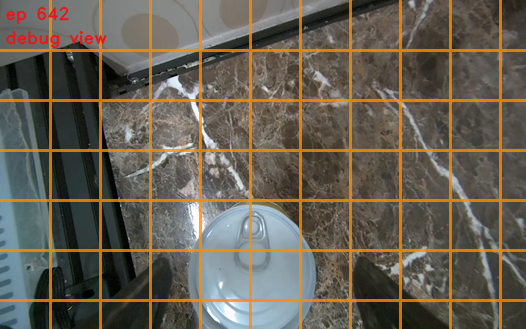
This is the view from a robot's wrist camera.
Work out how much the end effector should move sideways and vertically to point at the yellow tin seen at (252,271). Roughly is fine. 4 mm left, 15 mm down.
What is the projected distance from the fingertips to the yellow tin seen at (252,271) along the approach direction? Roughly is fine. Roughly 10 mm.
